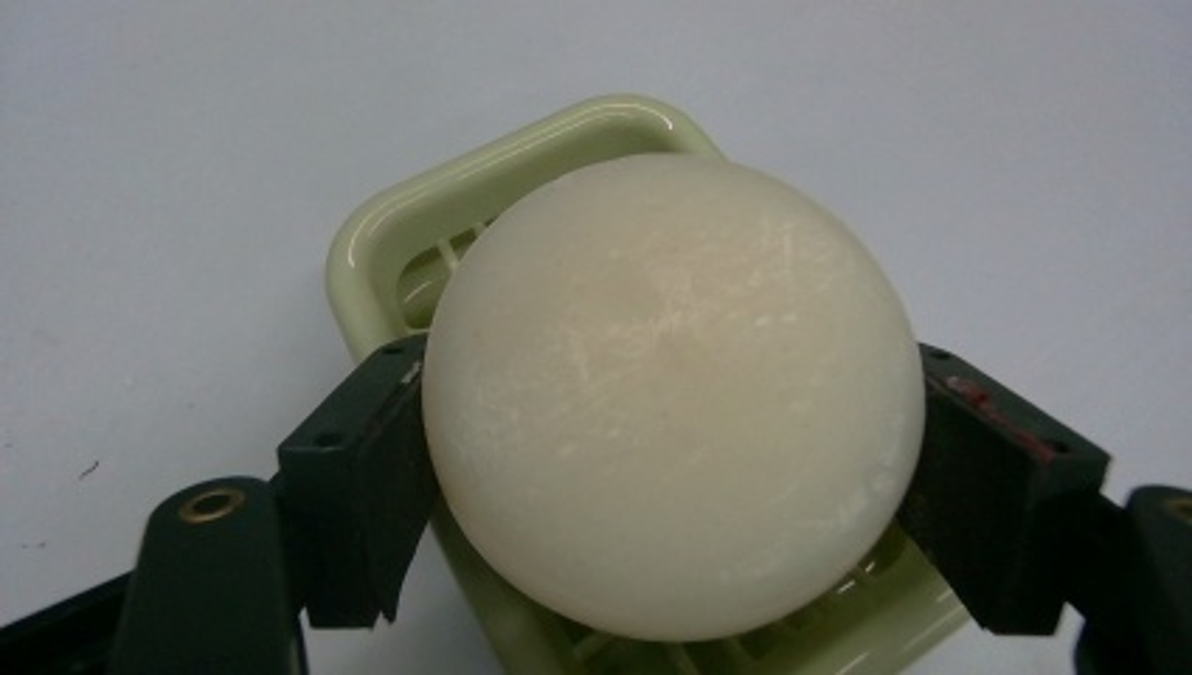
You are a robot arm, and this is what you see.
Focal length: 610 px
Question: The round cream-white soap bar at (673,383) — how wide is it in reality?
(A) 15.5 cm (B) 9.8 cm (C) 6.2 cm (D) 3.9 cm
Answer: (C) 6.2 cm

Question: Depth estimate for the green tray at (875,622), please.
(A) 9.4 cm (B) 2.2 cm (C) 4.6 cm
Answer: (A) 9.4 cm

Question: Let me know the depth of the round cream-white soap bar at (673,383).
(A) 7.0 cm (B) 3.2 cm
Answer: (A) 7.0 cm

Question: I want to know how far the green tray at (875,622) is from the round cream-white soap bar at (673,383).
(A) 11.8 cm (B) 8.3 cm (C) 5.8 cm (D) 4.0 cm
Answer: (C) 5.8 cm

